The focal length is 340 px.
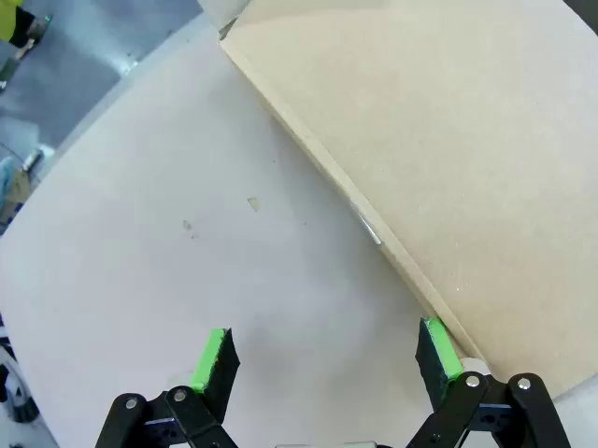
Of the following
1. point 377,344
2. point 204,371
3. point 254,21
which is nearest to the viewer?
point 204,371

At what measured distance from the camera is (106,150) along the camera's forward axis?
28.8 cm

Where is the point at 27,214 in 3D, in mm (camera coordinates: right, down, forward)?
(-330, -31, 304)

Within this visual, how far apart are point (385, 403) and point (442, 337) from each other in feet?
0.447

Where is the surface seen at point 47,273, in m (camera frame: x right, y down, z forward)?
(-0.279, 0.036, 0.289)

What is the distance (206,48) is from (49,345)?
13.95 inches

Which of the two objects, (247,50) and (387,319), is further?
(387,319)

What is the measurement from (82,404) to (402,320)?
0.325 metres

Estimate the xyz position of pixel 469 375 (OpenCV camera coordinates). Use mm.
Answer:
(52, 43, 94)

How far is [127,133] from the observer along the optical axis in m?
0.286

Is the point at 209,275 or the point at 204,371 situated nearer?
the point at 204,371

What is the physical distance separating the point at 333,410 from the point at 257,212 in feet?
0.530

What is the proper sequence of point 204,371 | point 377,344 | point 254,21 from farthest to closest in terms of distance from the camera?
point 377,344 > point 254,21 > point 204,371

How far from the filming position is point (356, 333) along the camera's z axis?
234mm

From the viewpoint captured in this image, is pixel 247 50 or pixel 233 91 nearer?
pixel 247 50

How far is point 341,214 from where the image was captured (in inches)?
9.62

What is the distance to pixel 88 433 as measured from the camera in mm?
265

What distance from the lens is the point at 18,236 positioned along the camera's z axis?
30.4 cm

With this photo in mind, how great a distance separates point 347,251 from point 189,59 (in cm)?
23.8

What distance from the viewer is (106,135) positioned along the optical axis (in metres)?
0.291

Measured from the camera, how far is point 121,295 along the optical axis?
269 mm

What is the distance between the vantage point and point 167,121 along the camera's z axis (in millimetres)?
278

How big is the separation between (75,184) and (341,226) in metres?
0.275
